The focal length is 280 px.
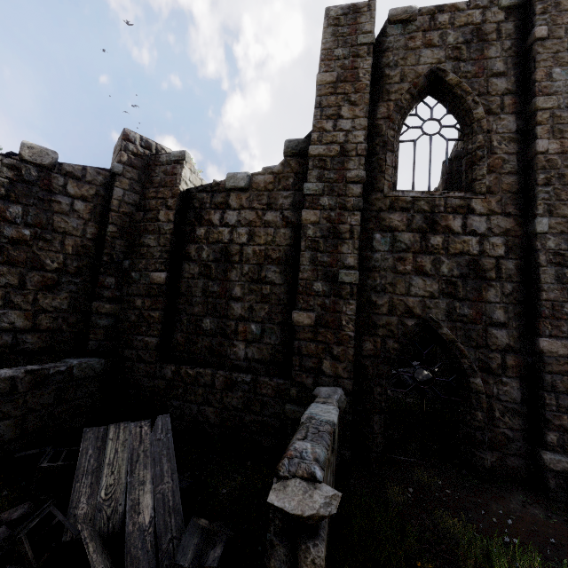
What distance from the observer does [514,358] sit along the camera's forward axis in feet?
18.4

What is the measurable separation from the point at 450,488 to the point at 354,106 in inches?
325

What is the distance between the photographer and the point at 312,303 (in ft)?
20.5

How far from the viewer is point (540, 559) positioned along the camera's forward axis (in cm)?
381

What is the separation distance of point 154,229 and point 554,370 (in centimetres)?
920

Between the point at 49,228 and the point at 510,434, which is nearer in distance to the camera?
the point at 510,434

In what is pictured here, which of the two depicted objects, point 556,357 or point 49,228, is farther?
point 49,228

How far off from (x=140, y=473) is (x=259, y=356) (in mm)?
3063

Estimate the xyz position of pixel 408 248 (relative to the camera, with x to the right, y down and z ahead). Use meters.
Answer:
(2.77, -0.80, 6.32)

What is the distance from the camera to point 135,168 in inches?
306

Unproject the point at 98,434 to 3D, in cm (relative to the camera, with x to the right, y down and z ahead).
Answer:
(-336, 272, 514)

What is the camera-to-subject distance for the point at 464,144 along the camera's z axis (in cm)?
677

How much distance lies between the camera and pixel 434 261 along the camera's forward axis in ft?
20.2

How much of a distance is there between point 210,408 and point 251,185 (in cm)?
558

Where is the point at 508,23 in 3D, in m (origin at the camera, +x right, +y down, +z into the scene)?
(5.27, -6.10, 6.65)

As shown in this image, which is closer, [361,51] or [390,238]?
[390,238]

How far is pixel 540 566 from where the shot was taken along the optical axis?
11.2ft

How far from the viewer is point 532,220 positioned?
5691 millimetres

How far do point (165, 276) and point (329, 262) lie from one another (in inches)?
163

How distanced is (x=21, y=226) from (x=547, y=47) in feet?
40.0

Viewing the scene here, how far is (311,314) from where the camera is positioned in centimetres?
617
